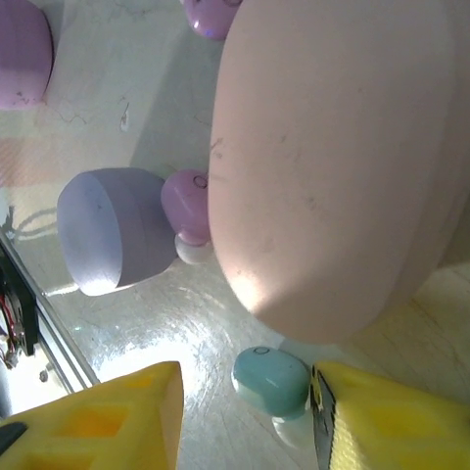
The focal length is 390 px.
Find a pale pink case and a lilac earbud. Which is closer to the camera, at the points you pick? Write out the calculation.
Pale pink case: at (352, 157), depth: about 4.8 cm
Lilac earbud: at (189, 201), depth: about 10.4 cm
Comparison: 4.8 < 10.4
Answer: pale pink case
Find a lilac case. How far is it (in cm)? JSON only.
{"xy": [117, 230], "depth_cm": 11.0}
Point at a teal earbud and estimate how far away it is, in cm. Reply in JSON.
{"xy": [269, 378], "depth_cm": 9.3}
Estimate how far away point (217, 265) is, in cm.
11.8
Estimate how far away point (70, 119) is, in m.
0.18
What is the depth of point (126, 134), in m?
0.14
